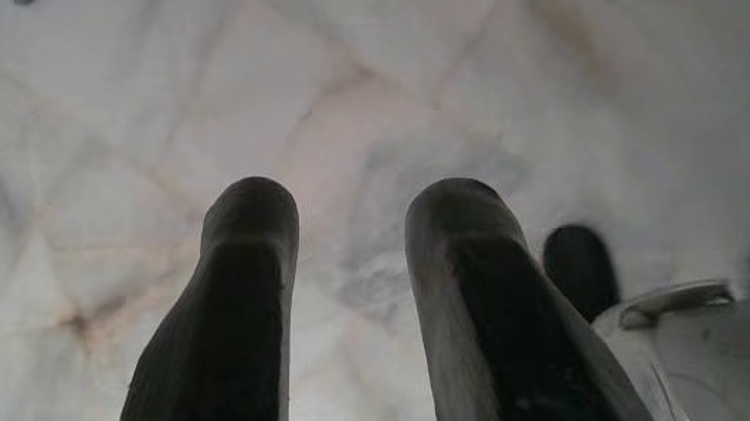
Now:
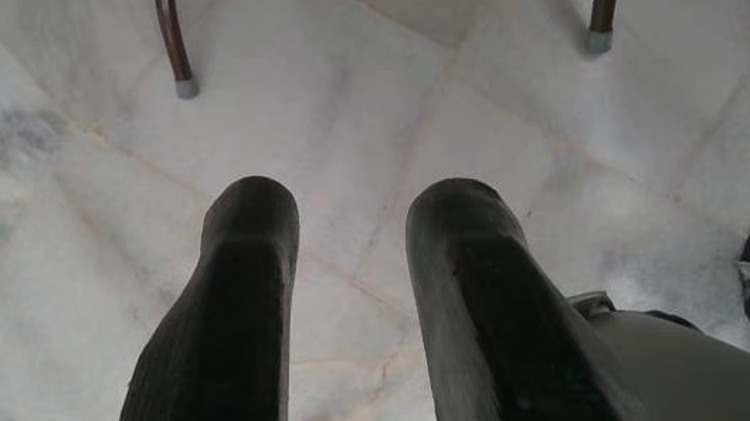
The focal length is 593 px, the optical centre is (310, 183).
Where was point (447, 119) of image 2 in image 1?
[242, 29]
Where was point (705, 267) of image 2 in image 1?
[458, 170]
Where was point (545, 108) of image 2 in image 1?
[326, 19]
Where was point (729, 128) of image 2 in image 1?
[487, 41]
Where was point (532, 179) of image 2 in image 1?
[311, 85]
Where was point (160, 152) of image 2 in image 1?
[0, 54]
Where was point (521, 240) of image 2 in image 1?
on the gripper
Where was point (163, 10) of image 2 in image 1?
out of view
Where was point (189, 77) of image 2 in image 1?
out of view
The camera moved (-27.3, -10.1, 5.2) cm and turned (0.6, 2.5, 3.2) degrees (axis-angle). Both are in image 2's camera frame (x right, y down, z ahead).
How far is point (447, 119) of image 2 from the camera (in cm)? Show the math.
Same point in image 1: (242, 29)
Lens distortion: small
Without the rotation = (242, 29) rotated by (-0.6, -2.5, -3.2) degrees = (207, 39)
Parallax in x = 207 − 447 = -240 px
Pixels from centre = 207 − 310 = -103 px
Depth = (focal length × move right − pixels from centre × move ahead) ÷ parallax = (593 × (-27.3) − (-103) × 5.2) ÷ (-240) = (-16188.9 − (-535.6)) ÷ (-240) = -15653.3 ÷ (-240) = 65.2 cm
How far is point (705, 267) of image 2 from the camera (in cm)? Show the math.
Same point in image 1: (458, 170)
Lens distortion: small
Without the rotation = (458, 170) rotated by (-0.6, -2.5, -3.2) degrees = (430, 169)
Parallax in x = 430 − 705 = -275 px
Pixels from centre = 430 − 310 = 120 px
Depth = (focal length × move right − pixels from centre × move ahead) ÷ parallax = (593 × (-27.3) − 120 × 5.2) ÷ (-275) = (-16188.9 − 624) ÷ (-275) = -16812.9 ÷ (-275) = 61.1 cm
